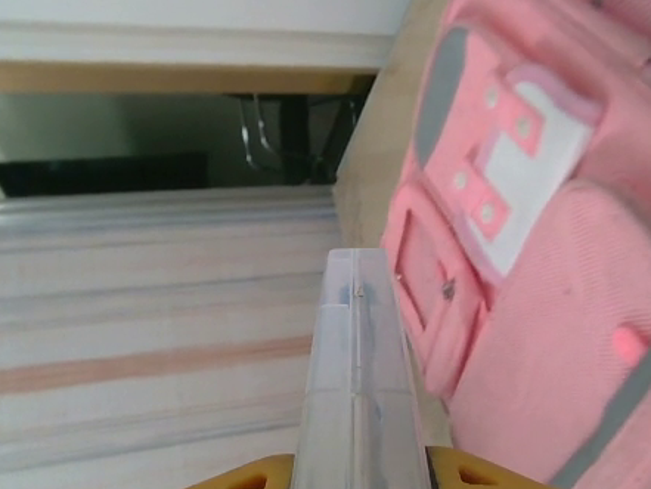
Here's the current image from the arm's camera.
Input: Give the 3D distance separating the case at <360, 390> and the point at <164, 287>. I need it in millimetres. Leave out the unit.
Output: 859
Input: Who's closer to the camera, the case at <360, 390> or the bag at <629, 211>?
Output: case
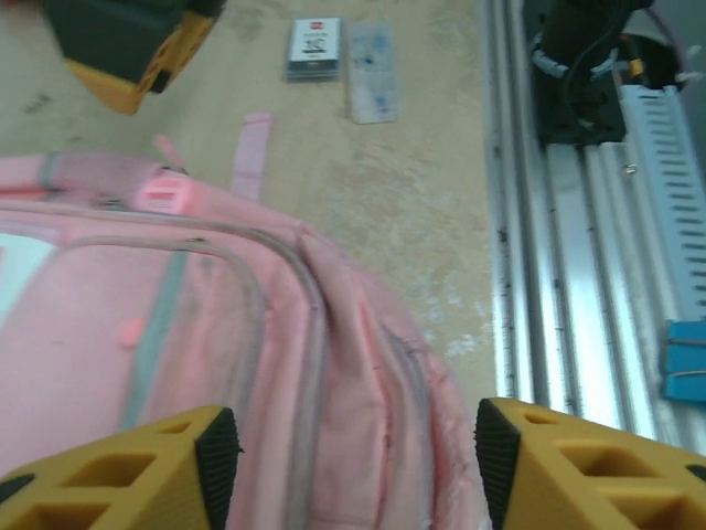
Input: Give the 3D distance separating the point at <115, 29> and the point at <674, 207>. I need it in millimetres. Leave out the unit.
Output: 384
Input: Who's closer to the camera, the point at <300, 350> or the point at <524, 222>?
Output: point at <300, 350>
